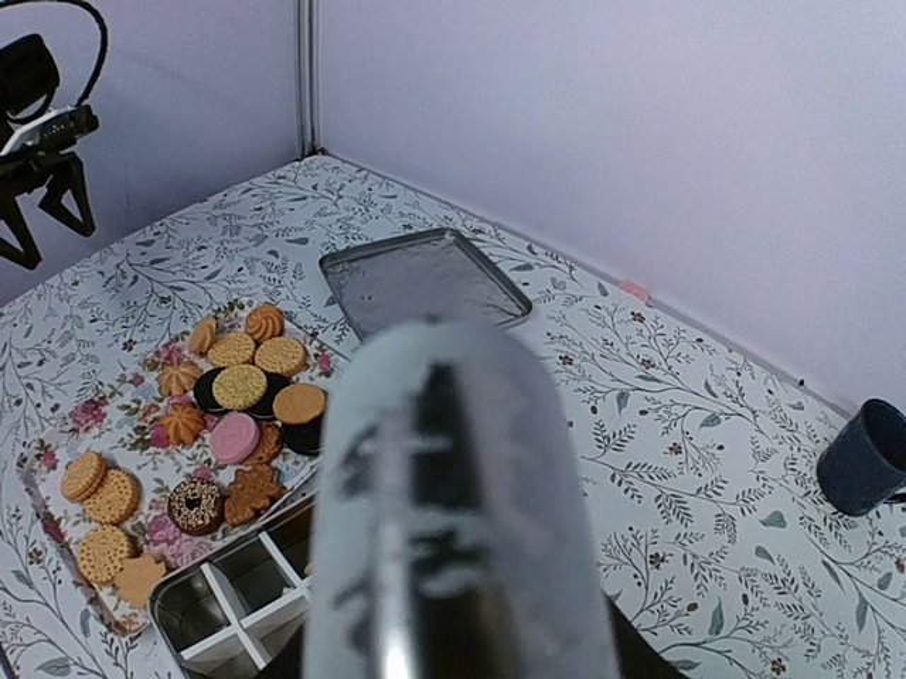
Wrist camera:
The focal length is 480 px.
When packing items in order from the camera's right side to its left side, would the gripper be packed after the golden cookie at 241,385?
no

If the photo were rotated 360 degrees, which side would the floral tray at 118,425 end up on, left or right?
left

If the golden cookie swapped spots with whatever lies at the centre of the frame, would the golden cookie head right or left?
right

